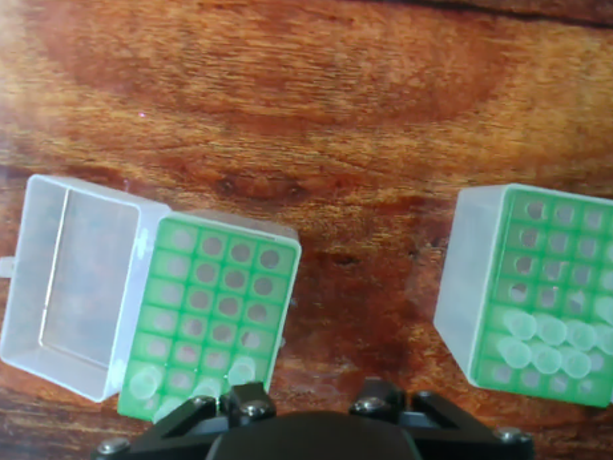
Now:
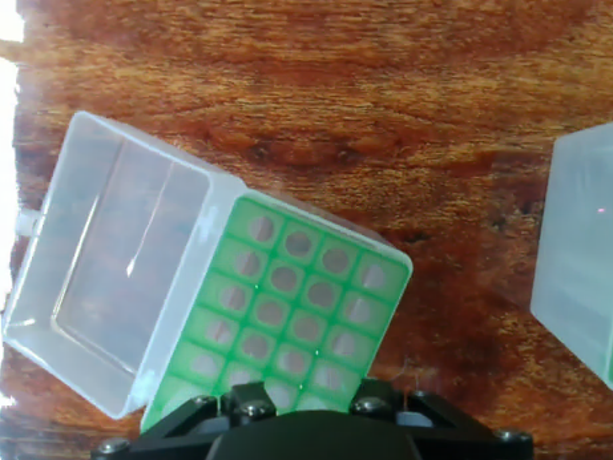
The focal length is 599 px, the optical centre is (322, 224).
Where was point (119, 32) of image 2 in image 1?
[116, 82]
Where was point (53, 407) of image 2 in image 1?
[40, 385]
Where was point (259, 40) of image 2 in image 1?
[231, 96]
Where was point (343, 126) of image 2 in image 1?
[295, 169]
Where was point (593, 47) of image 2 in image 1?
[494, 119]
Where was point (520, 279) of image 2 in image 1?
[427, 298]
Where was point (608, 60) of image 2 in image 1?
[505, 130]
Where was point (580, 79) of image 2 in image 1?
[482, 144]
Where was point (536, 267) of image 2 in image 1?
[439, 290]
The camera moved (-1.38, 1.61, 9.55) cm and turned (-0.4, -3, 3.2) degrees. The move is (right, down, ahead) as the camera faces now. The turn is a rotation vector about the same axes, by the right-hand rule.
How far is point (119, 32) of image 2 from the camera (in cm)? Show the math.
Match in image 1: (116, 82)
Lens distortion: small
Corrected for the turn = (116, 82) rotated by (0.4, 3, -3.2) degrees = (143, 91)
Shift in y = 91 - 32 = 59 px
Pixels from centre = 91 - 224 = -133 px
Depth = (focal length · move down - pixels from centre · move ahead) / shift = (599 · 1.61 - (-133) · 9.55) / 59 = (964.39 - (-1270.15)) / 59 = 2234.54 / 59 = 37.9 cm
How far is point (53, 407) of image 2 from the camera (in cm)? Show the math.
Match in image 1: (40, 385)
Lens distortion: small
Corrected for the turn = (40, 385) rotated by (0.4, 3, -3.2) degrees = (87, 391)
Shift in x = 87 - 53 = 34 px
Pixels from centre = 87 - 322 = -235 px
Depth = (focal length · move right - pixels from centre · move ahead) / shift = (599 · (-1.38) - (-235) · 9.55) / 34 = (-826.62 - (-2244.25)) / 34 = 1417.63 / 34 = 41.7 cm
